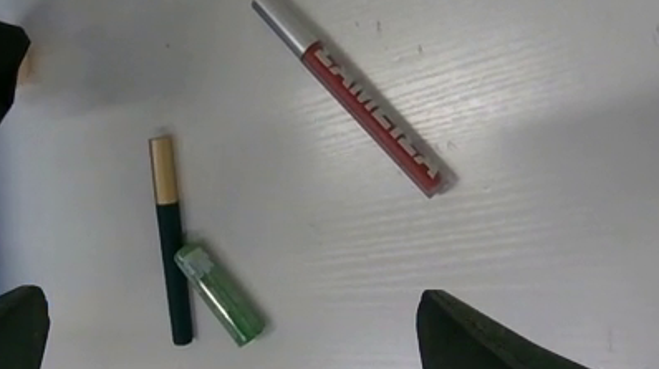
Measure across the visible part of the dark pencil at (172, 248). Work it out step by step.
Physical size ≈ 13.1 cm
Opposite edges: (160, 138), (183, 345)
Size in pixels = √((183 - 160)² + (345 - 138)²) = 208 px
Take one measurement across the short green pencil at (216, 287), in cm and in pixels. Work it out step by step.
Physical size ≈ 6.7 cm
Opposite edges: (185, 247), (255, 337)
Size in pixels = √((255 - 185)² + (337 - 247)²) = 114 px
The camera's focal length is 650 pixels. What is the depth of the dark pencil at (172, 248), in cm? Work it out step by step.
Depth = focal length · physical size / size in pixels = 650 · 13.1 / 208 = 40.9 cm
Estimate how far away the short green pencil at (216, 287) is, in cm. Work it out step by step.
Depth = focal length · physical size / size in pixels = 650 · 6.7 / 114 = 38.2 cm
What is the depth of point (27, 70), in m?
0.449
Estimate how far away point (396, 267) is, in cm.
32.8
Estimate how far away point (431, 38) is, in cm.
29.3
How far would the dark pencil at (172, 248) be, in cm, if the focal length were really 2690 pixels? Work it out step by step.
Depth = focal length · physical size / size in pixels = 2690 · 13.1 / 208 = 169.4 cm
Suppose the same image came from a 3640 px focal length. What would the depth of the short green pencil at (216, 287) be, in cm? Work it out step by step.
Depth = focal length · physical size / size in pixels = 3640 · 6.7 / 114 = 213.9 cm
